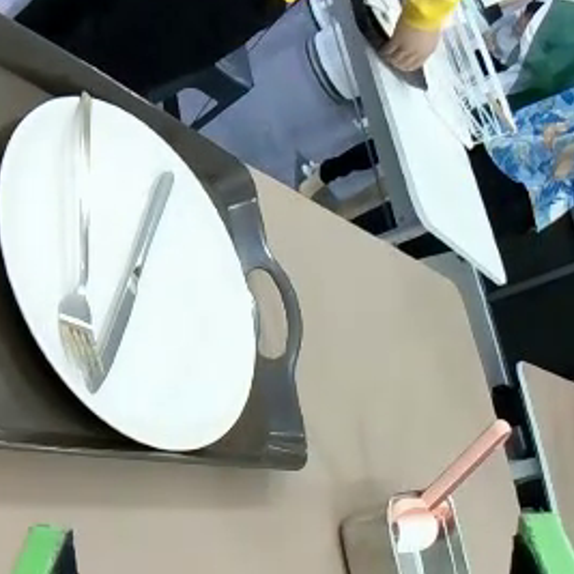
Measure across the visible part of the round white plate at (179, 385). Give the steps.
Real span ≈ 25.2 cm
Edge pixels: (41, 105), (210, 444)
Apparent span = √((210 - 41)² + (444 - 105)²) = 379 px
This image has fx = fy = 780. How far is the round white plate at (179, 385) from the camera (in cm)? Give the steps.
Depth = focal length · real span / apparent span = 780 · 25.2 / 379 = 51.9 cm
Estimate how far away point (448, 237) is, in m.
1.513
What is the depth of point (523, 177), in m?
2.234
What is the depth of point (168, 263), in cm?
56.9
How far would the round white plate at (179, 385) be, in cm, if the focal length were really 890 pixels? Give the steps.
Depth = focal length · real span / apparent span = 890 · 25.2 / 379 = 59.2 cm
